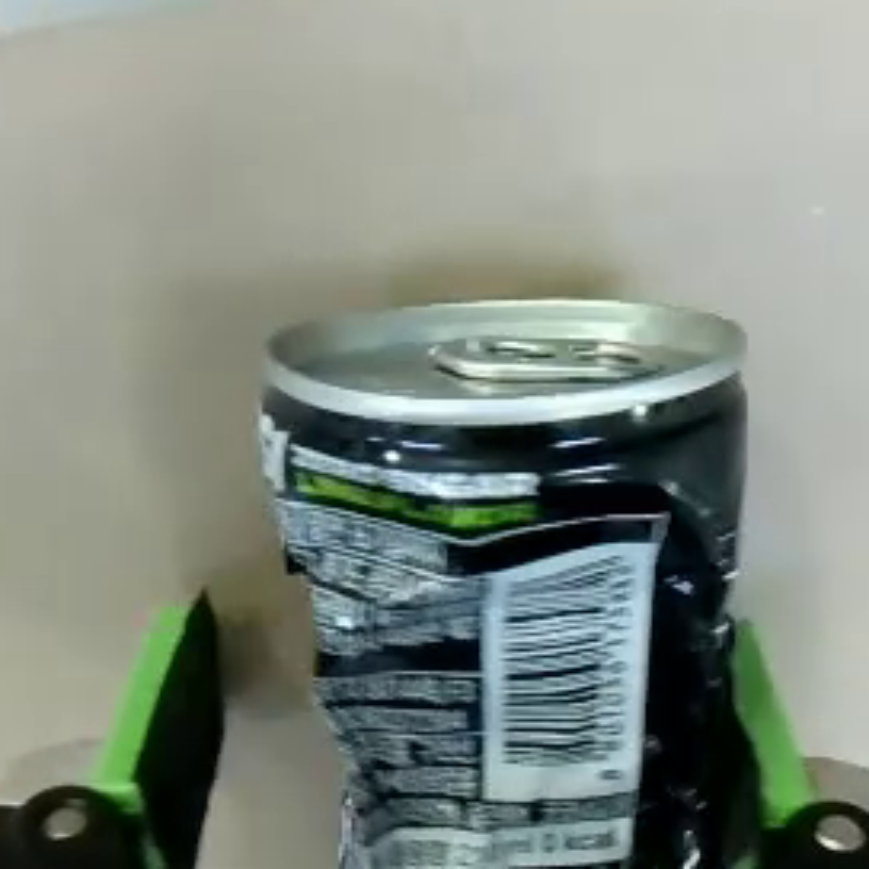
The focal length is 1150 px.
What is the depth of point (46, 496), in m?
0.14
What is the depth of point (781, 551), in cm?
14.5
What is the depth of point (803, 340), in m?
0.14
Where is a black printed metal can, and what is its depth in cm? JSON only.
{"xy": [503, 480], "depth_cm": 10.5}
